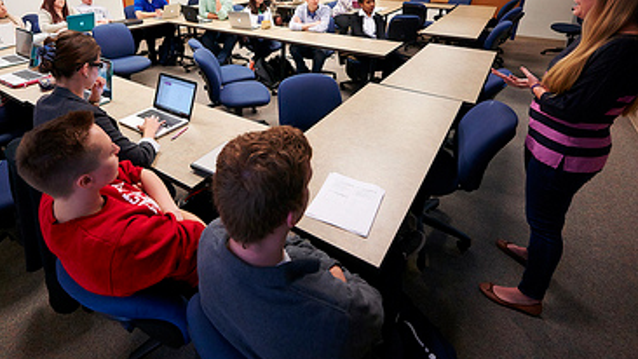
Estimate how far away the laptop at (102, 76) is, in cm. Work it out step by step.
Edge pixels: (110, 61), (93, 102)
True size ~ 30.9 cm
Size in the image = sqrt((110 - 93)**2 + (102 - 61)**2) = 44 px
Focal length ~ 350 px
Depth = focal length * true size / size in the image = 350 * 30.9 / 44 = 245.8 cm
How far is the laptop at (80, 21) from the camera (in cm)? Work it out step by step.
Edge pixels: (67, 24), (95, 22)
True size ~ 34.4 cm
Size in the image = sqrt((95 - 67)**2 + (24 - 22)**2) = 28 px
Depth = focal length * true size / size in the image = 350 * 34.4 / 28 = 430.0 cm
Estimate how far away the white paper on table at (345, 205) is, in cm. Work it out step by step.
Edge pixels: (314, 197), (374, 220)
True size ~ 25.1 cm
Size in the image = sqrt((374 - 314)**2 + (220 - 197)**2) = 64 px
Depth = focal length * true size / size in the image = 350 * 25.1 / 64 = 137.3 cm
